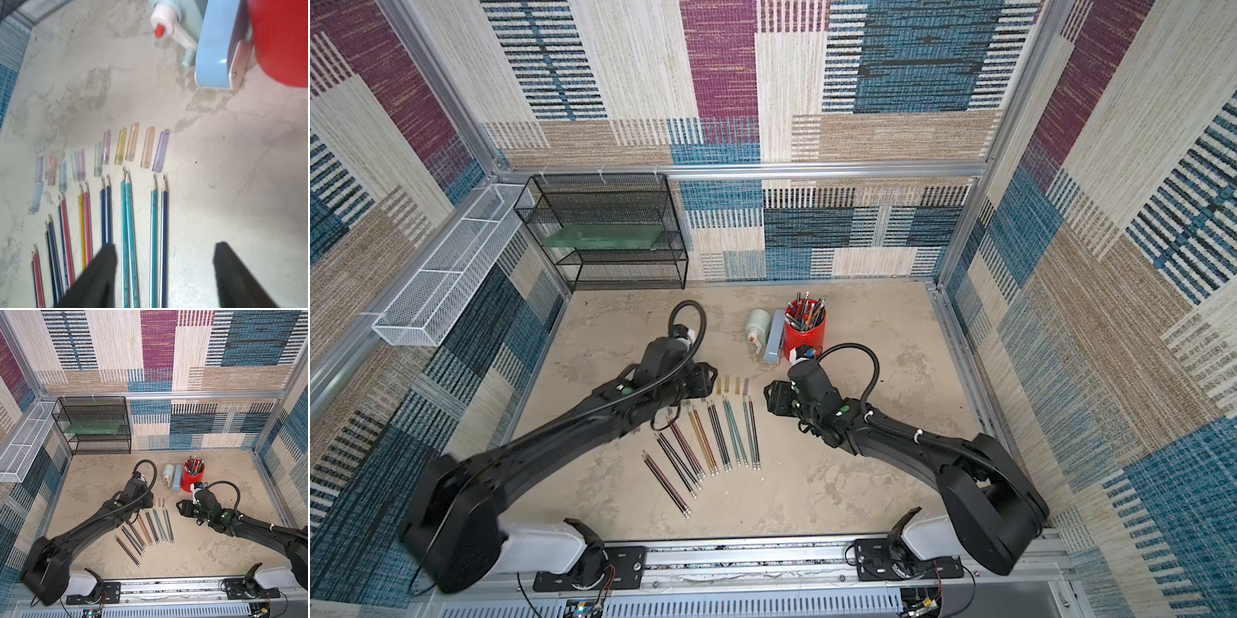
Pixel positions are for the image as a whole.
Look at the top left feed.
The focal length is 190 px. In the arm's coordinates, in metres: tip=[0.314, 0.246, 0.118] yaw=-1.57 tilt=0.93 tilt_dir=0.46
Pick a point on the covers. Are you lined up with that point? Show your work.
Covers: at (132, 146)
Where the gripper would land if lowered vertically: (221, 240)
Gap right in the image ≈ -0.113 m
Gap up in the image ≈ 0.108 m
Image right, in the arm's axes = (cos(yaw), sin(yaw)) = (cos(-1.57), sin(-1.57)) = (0.001, -1.000)
Image up, in the arm's axes = (-sin(yaw), cos(yaw)) = (1.000, 0.001)
Move = gap right × image right + gap up × image up = -0.113 × (0.001, -1.000) + 0.108 × (1.000, 0.001) = (0.108, 0.113) m
New position = tip + move = (0.314, 0.246) + (0.108, 0.113) = (0.422, 0.359) m
Distance to move = √(0.108² + 0.113²) = 0.156 m
Lined up (within 0.02 m)? 0.156 ≥ 0.02, so no
